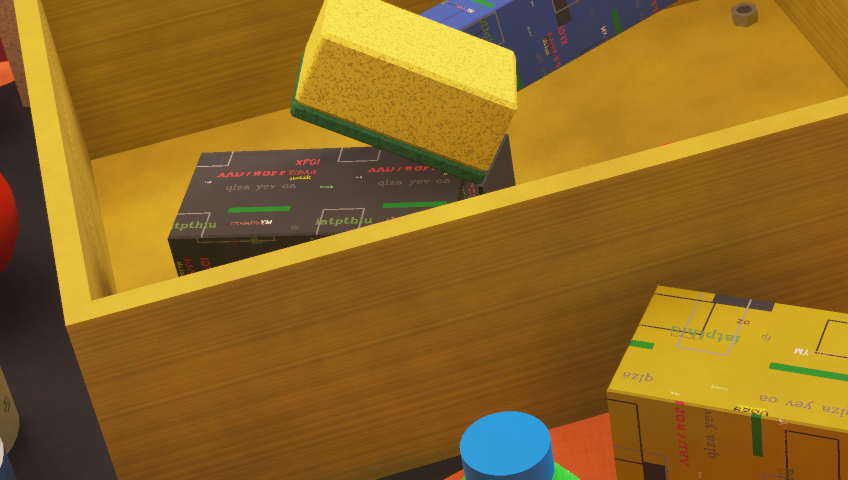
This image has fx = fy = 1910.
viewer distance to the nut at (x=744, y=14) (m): 1.018
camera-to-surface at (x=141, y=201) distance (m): 0.975
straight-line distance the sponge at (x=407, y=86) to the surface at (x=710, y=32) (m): 0.289
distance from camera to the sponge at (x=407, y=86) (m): 0.786
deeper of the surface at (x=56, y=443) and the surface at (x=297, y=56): surface at (x=297, y=56)
